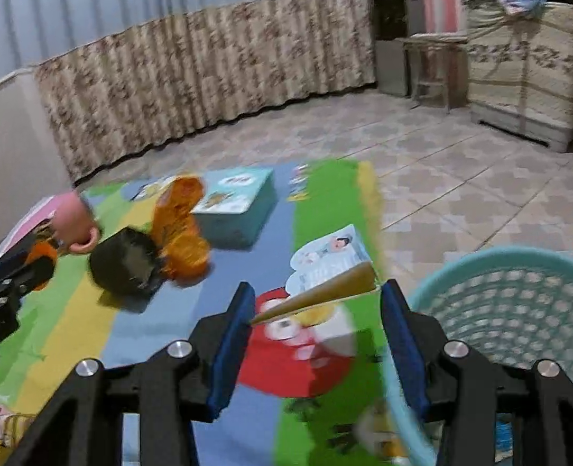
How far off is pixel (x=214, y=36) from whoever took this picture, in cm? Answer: Approx. 209.9 cm
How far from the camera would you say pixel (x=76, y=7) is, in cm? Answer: Approx. 150.0 cm
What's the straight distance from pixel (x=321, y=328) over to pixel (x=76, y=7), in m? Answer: Approx. 2.528 m
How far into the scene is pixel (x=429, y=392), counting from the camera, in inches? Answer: Approx. 2.5 in
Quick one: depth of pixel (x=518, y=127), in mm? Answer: Approx. 1524 mm
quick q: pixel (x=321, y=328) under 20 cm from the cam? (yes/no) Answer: No
